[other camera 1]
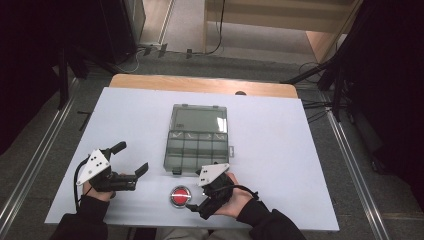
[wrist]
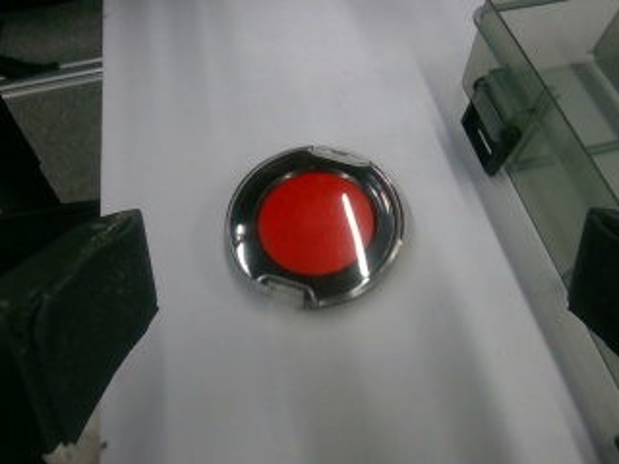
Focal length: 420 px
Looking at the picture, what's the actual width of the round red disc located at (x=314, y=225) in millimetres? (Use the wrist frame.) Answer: Around 40 millimetres, I'd say.
